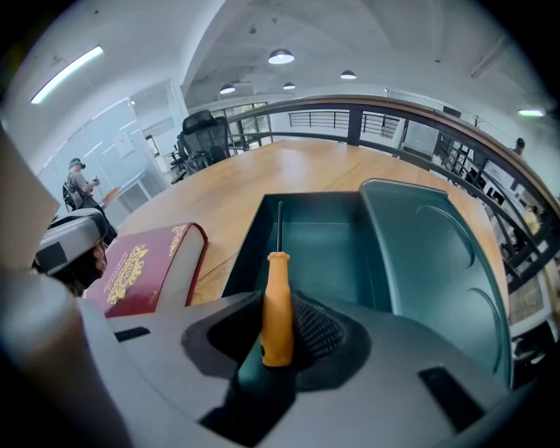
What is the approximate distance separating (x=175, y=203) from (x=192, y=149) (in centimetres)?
116.1

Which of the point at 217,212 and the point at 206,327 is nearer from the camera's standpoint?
the point at 206,327

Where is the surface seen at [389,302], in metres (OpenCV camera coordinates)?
(0.070, 0.047, 0.063)

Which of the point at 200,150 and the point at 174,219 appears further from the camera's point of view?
the point at 200,150

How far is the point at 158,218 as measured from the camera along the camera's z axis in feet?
0.98

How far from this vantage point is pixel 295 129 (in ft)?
18.92

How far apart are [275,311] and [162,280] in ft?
0.42

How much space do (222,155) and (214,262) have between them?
1.37m

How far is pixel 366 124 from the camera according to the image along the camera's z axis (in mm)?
3755

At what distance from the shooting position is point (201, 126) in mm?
974

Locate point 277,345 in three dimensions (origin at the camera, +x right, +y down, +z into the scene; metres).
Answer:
(-0.001, 0.085, 0.077)

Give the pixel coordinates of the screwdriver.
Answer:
[277,290]

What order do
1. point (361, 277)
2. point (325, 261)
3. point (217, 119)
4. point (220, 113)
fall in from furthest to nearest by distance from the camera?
point (220, 113), point (217, 119), point (325, 261), point (361, 277)

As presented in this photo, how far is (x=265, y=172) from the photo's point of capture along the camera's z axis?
1.203 feet

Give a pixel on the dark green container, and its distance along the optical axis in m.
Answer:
[325, 241], 0.172 m

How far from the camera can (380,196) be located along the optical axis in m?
0.12

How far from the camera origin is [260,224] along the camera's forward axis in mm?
168

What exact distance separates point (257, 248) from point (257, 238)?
0.01m

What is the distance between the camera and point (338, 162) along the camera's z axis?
1.197 ft
